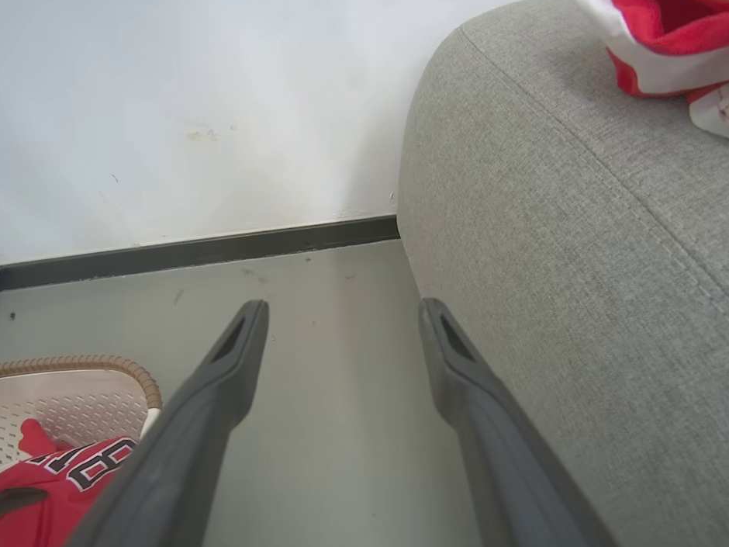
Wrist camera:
what is distance of the large grey fabric seat at (637, 318) to the camera
=> 0.146 m
What's the as-the-crow-flies distance from the large grey fabric seat at (637, 318) to point (555, 188)?
=> 0.079 m
Which one is more distant from the lens: point (555, 188) or point (173, 422)?
=> point (555, 188)
Which object has the greater depth, point (404, 60) or point (5, 309)?
=> point (5, 309)
What's the camera depth reading for point (342, 424)?
=> 0.434 m
Tell me the distance from the viewpoint to point (394, 352).
=> 0.495 m
At what distance from the camera does point (544, 120) appear?
=> 0.216 m
